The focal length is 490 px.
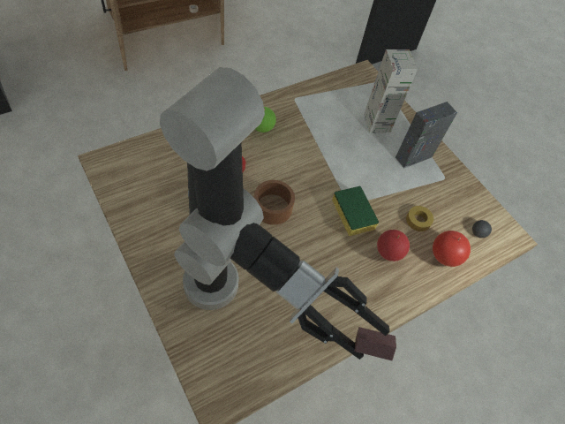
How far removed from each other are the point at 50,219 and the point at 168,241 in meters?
1.041

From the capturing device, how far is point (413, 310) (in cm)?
103.5

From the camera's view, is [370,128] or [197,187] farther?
[370,128]

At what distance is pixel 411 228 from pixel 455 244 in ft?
0.410

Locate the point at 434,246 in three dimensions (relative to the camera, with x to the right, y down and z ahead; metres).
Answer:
(0.339, 0.076, 1.078)

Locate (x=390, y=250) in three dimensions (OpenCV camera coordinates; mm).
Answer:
(234, 83, 1048)

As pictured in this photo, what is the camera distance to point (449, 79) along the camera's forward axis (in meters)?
2.569

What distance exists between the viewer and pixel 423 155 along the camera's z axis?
4.071 feet

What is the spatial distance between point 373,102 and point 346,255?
42.6 cm

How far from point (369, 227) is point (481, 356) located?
3.163ft

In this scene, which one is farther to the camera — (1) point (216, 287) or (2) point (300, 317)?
(1) point (216, 287)

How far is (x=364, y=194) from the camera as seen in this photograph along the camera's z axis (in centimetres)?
114.5

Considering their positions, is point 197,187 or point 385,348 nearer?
point 197,187

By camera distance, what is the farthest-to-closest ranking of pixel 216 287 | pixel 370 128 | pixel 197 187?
pixel 370 128, pixel 216 287, pixel 197 187

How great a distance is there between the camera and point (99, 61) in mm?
2373

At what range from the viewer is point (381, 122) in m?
1.269

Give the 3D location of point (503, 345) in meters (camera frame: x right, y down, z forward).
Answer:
(0.817, 0.494, 1.789)

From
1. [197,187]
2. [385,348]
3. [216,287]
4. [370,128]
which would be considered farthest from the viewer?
[370,128]

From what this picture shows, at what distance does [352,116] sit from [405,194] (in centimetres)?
27.8

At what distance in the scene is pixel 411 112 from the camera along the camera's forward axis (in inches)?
53.59

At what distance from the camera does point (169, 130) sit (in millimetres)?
573

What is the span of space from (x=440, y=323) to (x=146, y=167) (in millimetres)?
1235

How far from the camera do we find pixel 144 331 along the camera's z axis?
1.681 meters
